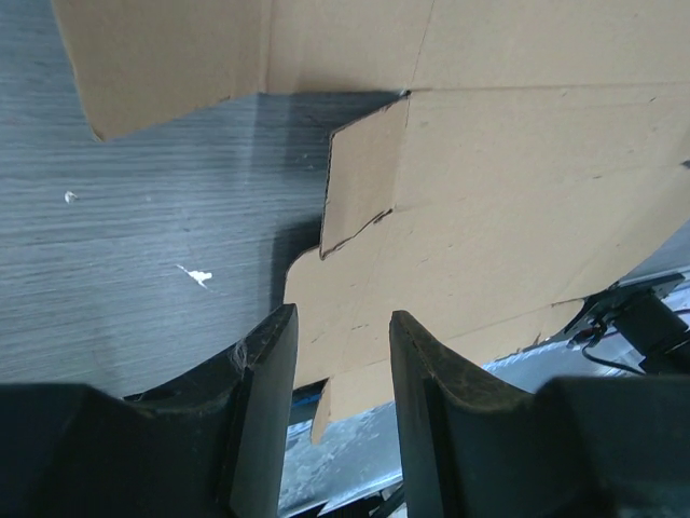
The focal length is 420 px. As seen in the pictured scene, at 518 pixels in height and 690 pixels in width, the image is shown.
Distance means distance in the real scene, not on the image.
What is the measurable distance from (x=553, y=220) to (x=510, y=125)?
4.90 inches

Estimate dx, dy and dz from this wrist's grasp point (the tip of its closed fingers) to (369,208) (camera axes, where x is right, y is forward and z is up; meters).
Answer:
(0.014, 0.057, 0.042)

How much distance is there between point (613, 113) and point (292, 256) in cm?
20.3

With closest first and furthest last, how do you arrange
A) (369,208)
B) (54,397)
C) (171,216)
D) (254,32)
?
(54,397)
(254,32)
(171,216)
(369,208)

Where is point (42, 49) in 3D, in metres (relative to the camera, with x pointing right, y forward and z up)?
(-0.083, 0.115, 0.058)

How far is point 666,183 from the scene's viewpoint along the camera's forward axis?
34.4 centimetres

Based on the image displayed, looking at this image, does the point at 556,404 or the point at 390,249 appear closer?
the point at 556,404

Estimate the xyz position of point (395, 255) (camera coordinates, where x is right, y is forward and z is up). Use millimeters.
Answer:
(30, 259, 4)

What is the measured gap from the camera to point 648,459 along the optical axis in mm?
31

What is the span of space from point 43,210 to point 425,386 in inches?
5.75

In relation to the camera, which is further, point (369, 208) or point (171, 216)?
point (369, 208)

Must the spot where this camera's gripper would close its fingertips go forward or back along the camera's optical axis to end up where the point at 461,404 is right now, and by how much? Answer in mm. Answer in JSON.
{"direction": "back", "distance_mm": 89}

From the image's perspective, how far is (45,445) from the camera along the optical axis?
32mm

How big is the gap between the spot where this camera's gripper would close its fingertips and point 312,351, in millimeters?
160

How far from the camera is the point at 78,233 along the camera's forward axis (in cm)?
16.0

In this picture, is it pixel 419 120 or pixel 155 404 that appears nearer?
pixel 155 404

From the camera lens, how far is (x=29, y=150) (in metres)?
0.132

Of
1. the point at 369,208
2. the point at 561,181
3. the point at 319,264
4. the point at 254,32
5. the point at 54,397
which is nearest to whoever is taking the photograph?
the point at 54,397

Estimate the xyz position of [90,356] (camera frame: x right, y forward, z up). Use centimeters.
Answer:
(-13.0, 21.3, -4.9)

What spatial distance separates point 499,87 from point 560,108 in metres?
0.050

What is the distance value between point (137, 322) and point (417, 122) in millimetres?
166

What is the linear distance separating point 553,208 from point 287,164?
20.9cm

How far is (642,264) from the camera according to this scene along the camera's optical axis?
1.557ft

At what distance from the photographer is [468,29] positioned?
0.537ft

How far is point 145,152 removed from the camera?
0.486 ft

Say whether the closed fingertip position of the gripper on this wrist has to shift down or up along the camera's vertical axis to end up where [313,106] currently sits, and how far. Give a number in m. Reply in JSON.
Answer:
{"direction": "up", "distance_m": 0.076}

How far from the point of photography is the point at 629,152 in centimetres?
28.3
